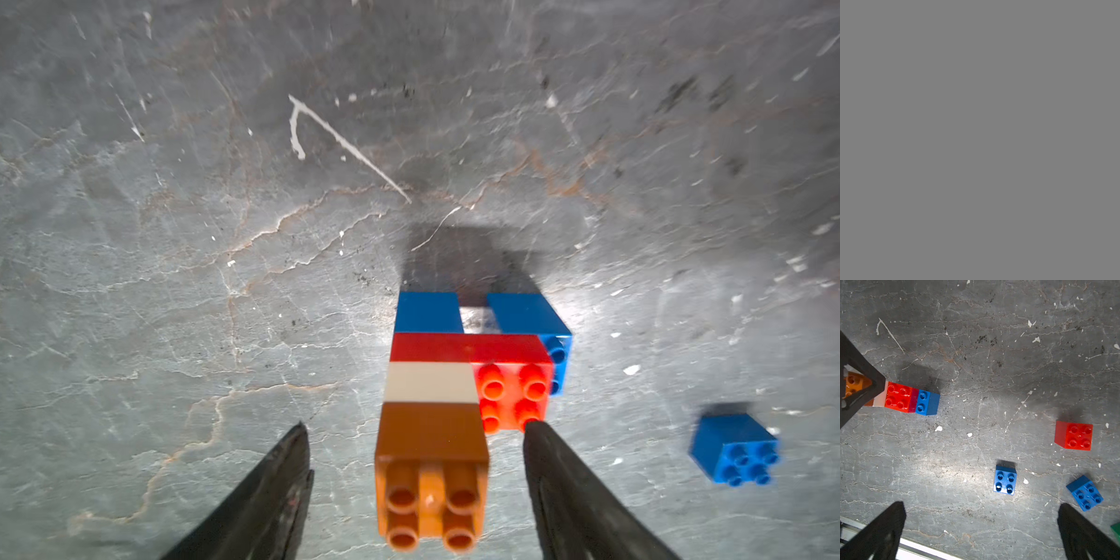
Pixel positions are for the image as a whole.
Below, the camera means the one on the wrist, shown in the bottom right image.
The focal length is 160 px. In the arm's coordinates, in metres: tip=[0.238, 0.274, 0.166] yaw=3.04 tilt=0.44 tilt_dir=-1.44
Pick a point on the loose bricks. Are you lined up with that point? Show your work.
Loose bricks: at (1005, 479)
Going straight down, the gripper lands at: (995, 451)
Gap right in the picture ≈ 0.016 m
Gap up in the picture ≈ -0.036 m
Picture right, in the arm's axes = (cos(yaw), sin(yaw)) = (cos(3.04), sin(3.04)) = (-0.995, 0.101)
Picture up, in the arm's axes = (-sin(yaw), cos(yaw)) = (-0.101, -0.995)
Move = gap right × picture right + gap up × picture up = 0.016 × (-0.995, 0.101) + (-0.036) × (-0.101, -0.995) = (-0.012, 0.037) m
Target = tip + move = (0.238, 0.274) + (-0.012, 0.037) = (0.226, 0.311) m
Distance to move = √((-0.012)² + 0.037²) = 0.039 m
Lined up (within 0.02 m)? 0.039 ≥ 0.02, so no
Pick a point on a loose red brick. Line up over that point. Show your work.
Loose red brick: at (1074, 436)
Going straight down, the gripper lands at: (995, 451)
Gap right in the picture ≈ 0.102 m
Gap up in the picture ≈ 0.028 m
Picture right, in the arm's axes = (cos(yaw), sin(yaw)) = (cos(3.04), sin(3.04)) = (-0.995, 0.101)
Picture up, in the arm's axes = (-sin(yaw), cos(yaw)) = (-0.101, -0.995)
Move = gap right × picture right + gap up × picture up = 0.102 × (-0.995, 0.101) + 0.028 × (-0.101, -0.995) = (-0.104, -0.018) m
Target = tip + move = (0.238, 0.274) + (-0.104, -0.018) = (0.134, 0.256) m
Distance to move = √((-0.104)² + (-0.018)²) = 0.106 m
Lined up already (within 0.02 m)? 0.106 ≥ 0.02, so no
